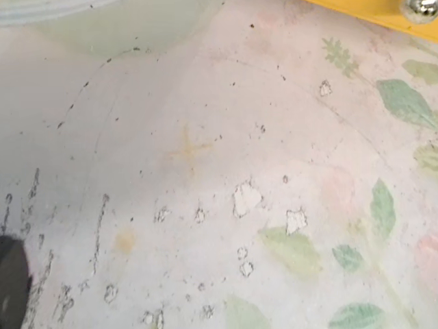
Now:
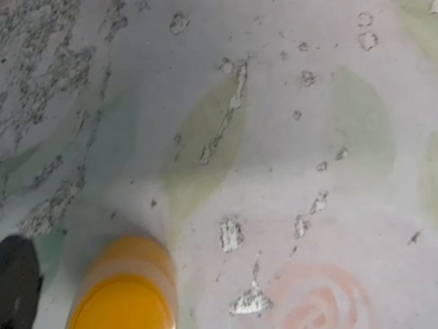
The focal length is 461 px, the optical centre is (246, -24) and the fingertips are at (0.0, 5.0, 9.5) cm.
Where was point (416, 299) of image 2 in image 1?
out of view
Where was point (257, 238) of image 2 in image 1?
out of view
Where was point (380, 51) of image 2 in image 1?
[256, 274]
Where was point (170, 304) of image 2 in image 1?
out of view
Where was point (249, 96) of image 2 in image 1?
out of view
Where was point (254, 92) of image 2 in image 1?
out of view
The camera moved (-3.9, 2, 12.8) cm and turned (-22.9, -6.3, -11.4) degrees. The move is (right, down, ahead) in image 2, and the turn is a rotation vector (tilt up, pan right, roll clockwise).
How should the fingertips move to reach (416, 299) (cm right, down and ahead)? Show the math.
Same point in image 1: out of view, so can't triangulate
Depth by eye ≈ 18.2 cm
Right of the camera ≈ 6.8 cm
Down from the camera ≈ 11.9 cm
Offset = (right, down, depth) − fingertips = (6.8, 11.9, 18.2) − (0.0, 5.0, 9.5) = (6.8, 6.9, 8.7) cm
Between the fingers? no
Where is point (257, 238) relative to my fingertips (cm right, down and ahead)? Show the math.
Same point in image 1: out of view, so can't triangulate
Depth by eye ≈ 17.6 cm
Right of the camera ≈ 0.4 cm
Down from the camera ≈ 9.3 cm
Offset = (right, down, depth) − fingertips = (0.4, 9.3, 17.6) − (0.0, 5.0, 9.5) = (0.4, 4.3, 8.1) cm
Between the fingers? no
